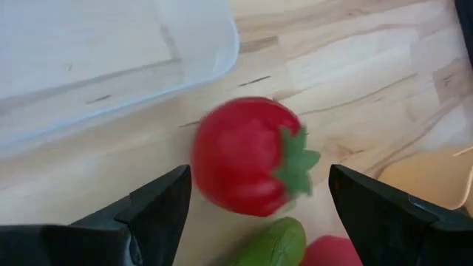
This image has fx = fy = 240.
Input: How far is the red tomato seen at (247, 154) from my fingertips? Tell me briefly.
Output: Looks like 1.3 cm.
